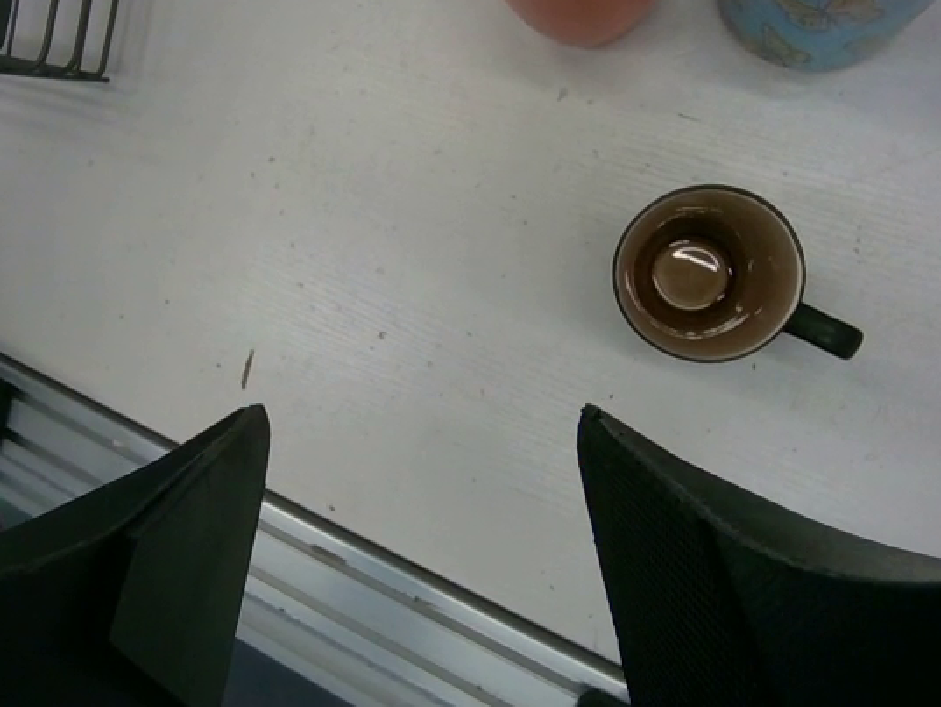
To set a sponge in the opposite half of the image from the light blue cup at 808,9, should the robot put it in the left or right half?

Left

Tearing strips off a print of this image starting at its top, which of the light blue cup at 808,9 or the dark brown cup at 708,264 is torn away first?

The light blue cup

